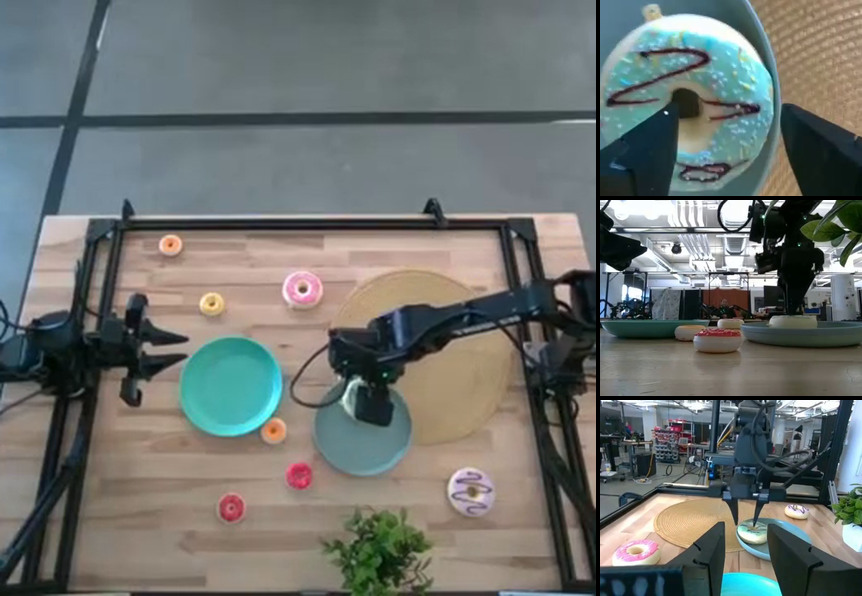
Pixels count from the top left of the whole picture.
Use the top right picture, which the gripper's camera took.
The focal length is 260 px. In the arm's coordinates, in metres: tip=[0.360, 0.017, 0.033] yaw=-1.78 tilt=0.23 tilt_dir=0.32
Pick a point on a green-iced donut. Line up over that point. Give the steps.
Green-iced donut: pixel (688, 103)
Spot straight below the gripper: (736, 113)
Offset right in the picture ≈ -0.022 m
Offset up in the picture ≈ 0.003 m
Picture right, in the arm's axes = (cos(yaw), sin(yaw)) = (cos(-1.78), sin(-1.78)) = (-0.208, -0.978)
Picture up, in the arm's axes = (-sin(yaw), cos(yaw)) = (0.978, -0.208)
Move = offset right * picture right + offset up * picture up = -0.022 * (-0.208, -0.978) + 0.003 * (0.978, -0.208) = (0.008, 0.021) m
Target = tip + move = (0.360, 0.017) + (0.008, 0.021) = (0.368, 0.038) m
Distance to move = sqrt(0.008^2 + 0.021^2) = 0.022 m
Lined up before moving (within 0.02 m)? 0.022 >= 0.02, so no
